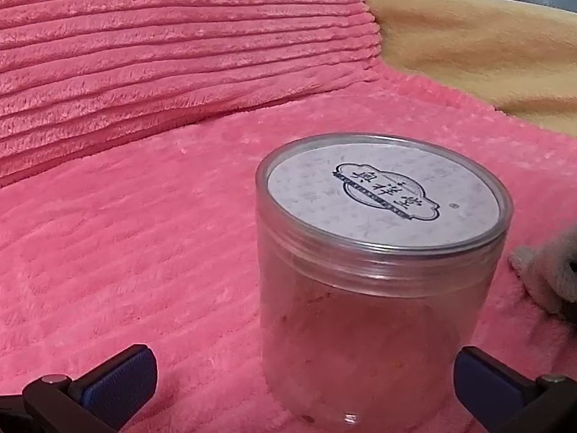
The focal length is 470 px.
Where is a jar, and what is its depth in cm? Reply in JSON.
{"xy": [380, 235], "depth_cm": 12.9}
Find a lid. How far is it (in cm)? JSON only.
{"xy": [380, 193], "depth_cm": 14.6}
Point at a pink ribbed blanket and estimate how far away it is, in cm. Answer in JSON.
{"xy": [17, 5], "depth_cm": 27.5}
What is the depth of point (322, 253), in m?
0.131
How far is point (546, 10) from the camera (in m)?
0.469
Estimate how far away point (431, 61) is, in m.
0.601
